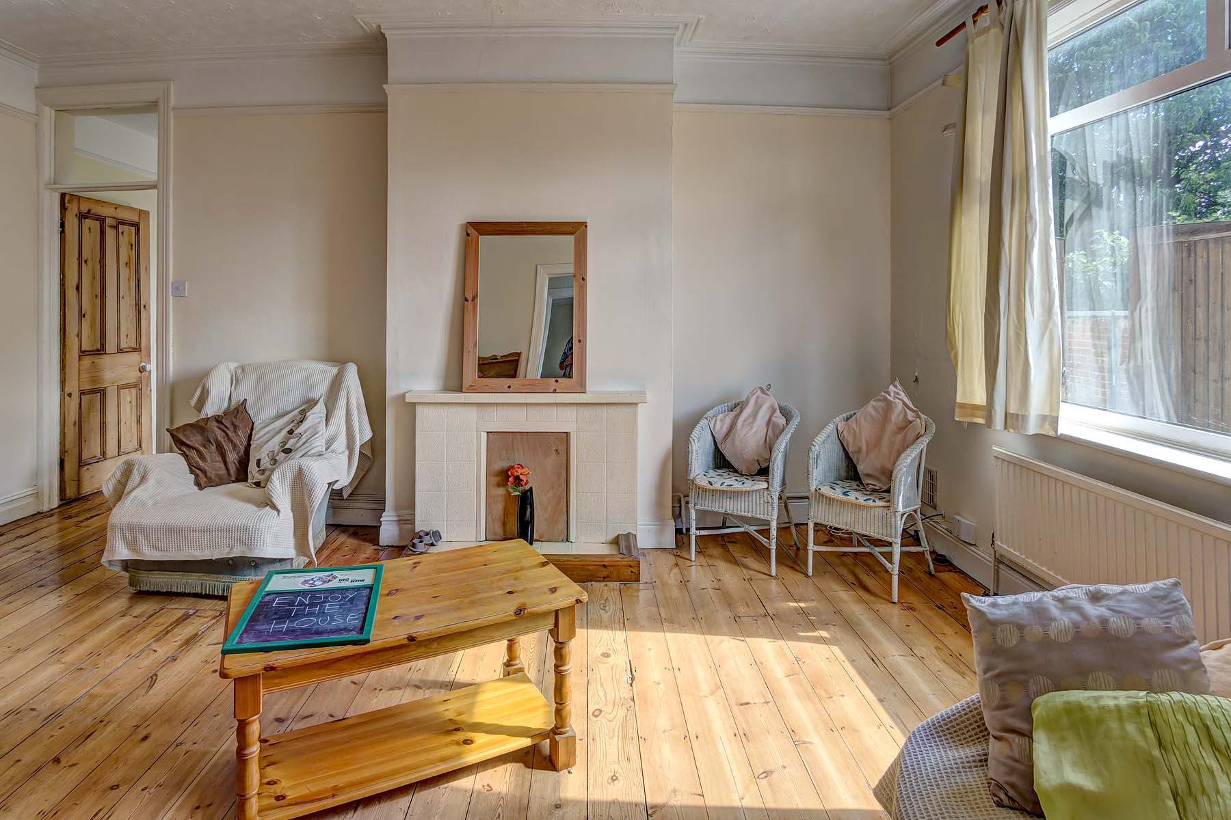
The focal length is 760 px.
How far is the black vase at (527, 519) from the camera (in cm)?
364.6
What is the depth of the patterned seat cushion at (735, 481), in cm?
375.8
